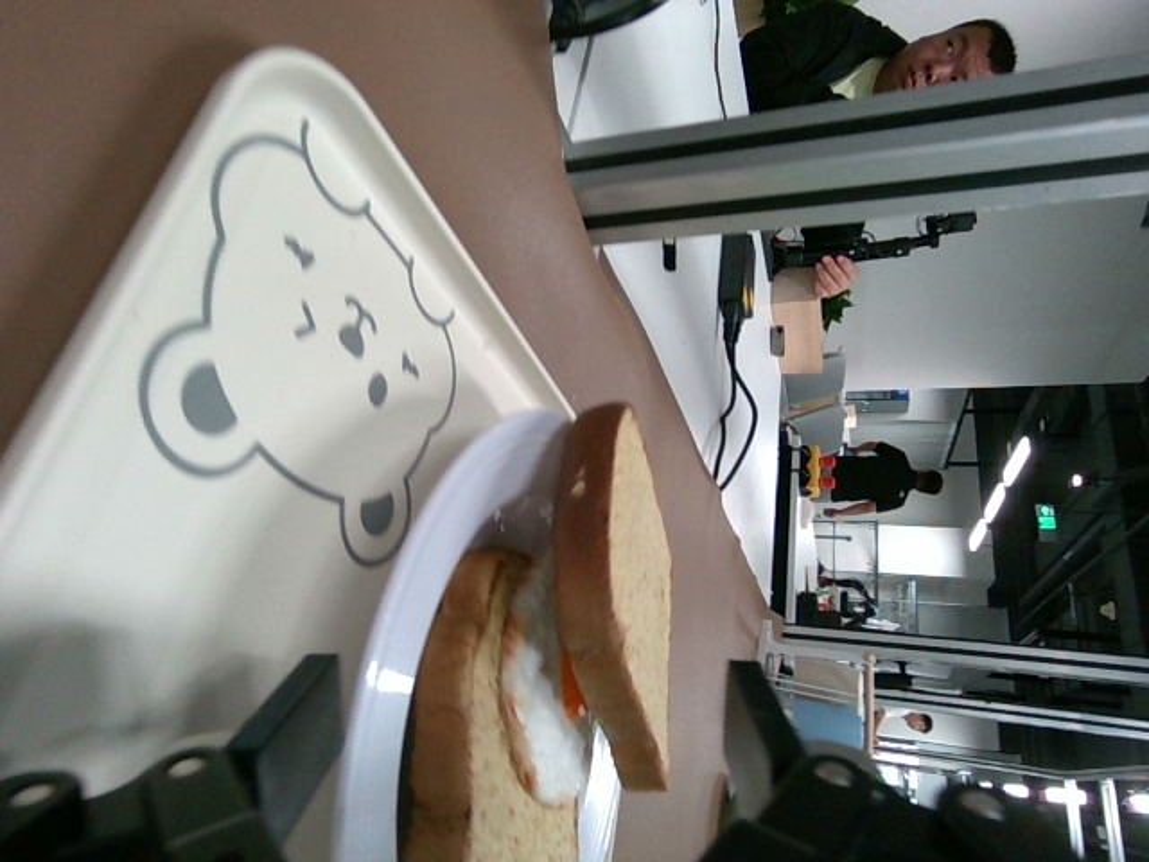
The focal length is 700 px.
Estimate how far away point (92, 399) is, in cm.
13.7
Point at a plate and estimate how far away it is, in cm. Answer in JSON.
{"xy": [492, 498], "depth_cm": 22.5}
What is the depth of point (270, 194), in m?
0.179
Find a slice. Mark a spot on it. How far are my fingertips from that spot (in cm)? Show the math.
Where the fingertips would meet: at (536, 702), depth ≈ 16.4 cm
Slice: at (613, 552), depth ≈ 22.7 cm
Ahead = object depth - fingertip depth = 22.7 - 16.4 = 6.3 cm
Right of the fingertips ≈ 2.1 cm
Down from the fingertips ≈ -2.5 cm
Straight-line distance = √(ahead² + right² + down²) = √(6.3² + 2.1² + (-2.5)²) = 7.1 cm
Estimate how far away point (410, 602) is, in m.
0.180
